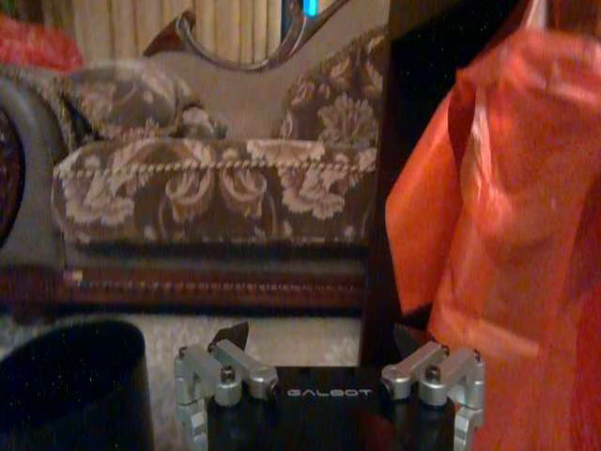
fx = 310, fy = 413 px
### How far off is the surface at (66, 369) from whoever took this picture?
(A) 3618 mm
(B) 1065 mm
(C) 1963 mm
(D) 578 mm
(D) 578 mm

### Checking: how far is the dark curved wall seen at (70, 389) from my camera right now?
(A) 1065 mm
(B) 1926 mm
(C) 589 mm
(C) 589 mm

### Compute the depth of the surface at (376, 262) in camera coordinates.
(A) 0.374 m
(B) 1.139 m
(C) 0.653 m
(C) 0.653 m

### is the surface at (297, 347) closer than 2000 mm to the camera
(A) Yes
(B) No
(A) Yes

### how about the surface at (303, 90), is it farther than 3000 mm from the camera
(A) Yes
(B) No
(B) No

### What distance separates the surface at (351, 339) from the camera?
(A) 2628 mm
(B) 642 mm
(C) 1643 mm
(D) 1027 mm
(D) 1027 mm

